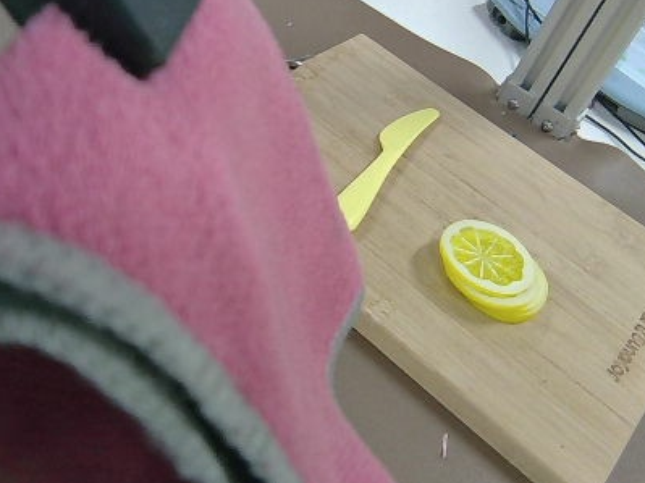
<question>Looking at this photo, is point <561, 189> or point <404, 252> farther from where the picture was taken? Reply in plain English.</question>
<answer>That would be point <561, 189>.</answer>
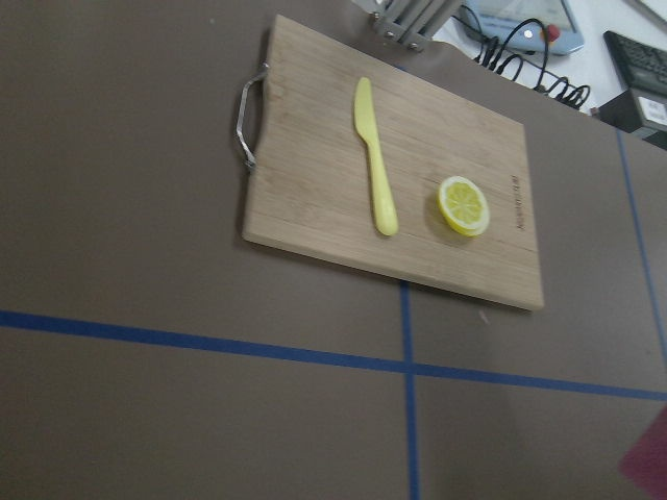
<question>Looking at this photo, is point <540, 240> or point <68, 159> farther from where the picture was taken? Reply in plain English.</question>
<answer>That would be point <540, 240>.</answer>
